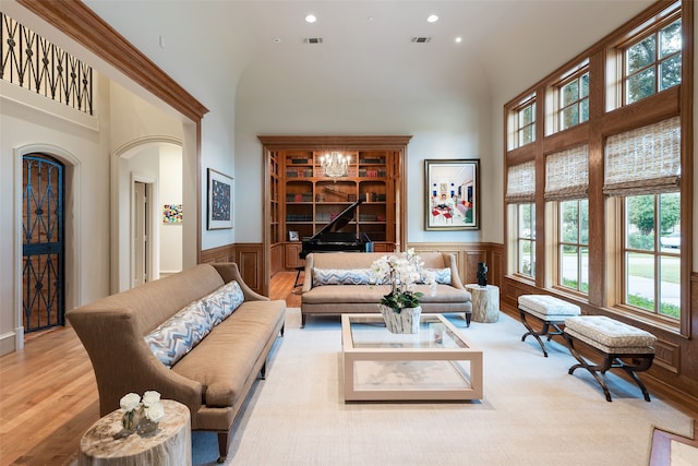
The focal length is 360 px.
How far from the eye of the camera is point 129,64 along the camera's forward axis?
2.93 meters

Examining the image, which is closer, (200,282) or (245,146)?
(200,282)

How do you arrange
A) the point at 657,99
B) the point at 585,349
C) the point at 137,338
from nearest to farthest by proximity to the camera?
1. the point at 137,338
2. the point at 657,99
3. the point at 585,349

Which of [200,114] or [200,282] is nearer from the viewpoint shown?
[200,282]

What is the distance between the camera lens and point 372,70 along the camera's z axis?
5.94 meters

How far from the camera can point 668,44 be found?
299cm

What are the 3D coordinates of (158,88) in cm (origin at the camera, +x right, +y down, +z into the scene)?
(-183, -139, 342)

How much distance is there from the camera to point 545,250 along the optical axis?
4598 mm

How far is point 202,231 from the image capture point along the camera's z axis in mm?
4523

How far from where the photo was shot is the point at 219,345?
2488mm

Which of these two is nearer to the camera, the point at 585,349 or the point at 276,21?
the point at 585,349

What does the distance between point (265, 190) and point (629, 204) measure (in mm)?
5005

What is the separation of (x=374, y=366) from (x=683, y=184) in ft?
9.26

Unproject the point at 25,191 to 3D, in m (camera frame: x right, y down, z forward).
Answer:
(-3.77, -0.48, 4.14)

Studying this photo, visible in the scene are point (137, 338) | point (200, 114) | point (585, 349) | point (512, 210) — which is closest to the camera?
point (137, 338)

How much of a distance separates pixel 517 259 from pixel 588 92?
2.57 m

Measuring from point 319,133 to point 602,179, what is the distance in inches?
164

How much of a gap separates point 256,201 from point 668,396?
18.4ft

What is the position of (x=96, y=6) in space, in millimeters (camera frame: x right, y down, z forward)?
(-1799, -1616, 2533)

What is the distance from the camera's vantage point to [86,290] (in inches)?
187

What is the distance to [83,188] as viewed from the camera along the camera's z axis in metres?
4.66

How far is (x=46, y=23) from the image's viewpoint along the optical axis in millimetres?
2160

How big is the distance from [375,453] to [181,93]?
152 inches
